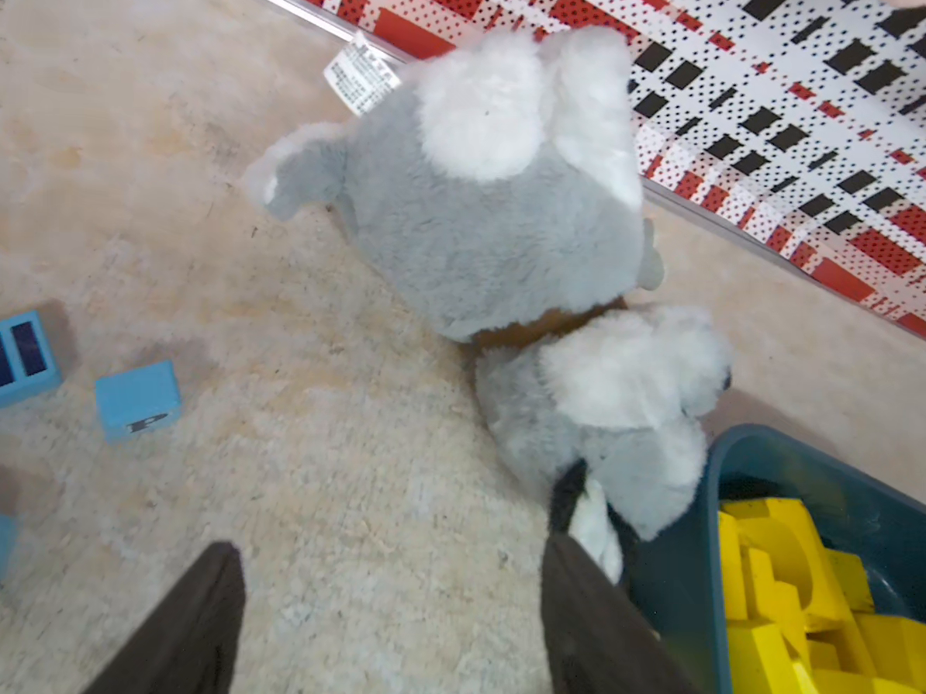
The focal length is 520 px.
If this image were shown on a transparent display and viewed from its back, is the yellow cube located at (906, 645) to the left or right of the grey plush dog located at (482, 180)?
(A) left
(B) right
(A) left
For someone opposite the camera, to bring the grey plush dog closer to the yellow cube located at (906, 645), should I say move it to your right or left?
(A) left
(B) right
(A) left
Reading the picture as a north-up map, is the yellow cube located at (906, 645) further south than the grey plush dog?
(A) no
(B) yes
(B) yes
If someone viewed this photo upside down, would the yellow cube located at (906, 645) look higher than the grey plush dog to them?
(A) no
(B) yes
(B) yes
